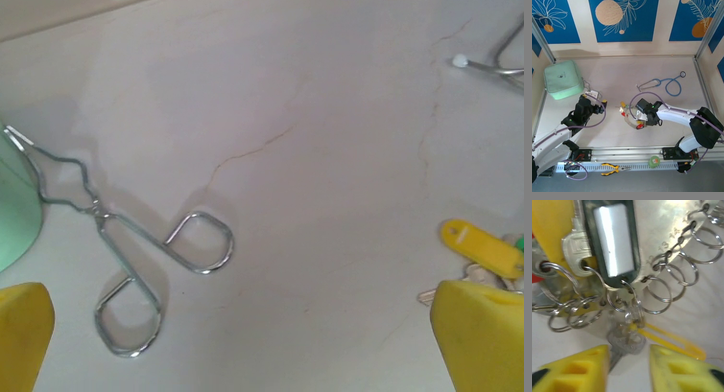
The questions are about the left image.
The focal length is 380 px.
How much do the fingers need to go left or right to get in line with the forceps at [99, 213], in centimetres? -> Something like 10.6 centimetres left.
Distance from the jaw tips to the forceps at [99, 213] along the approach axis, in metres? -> Estimated 0.173 metres.
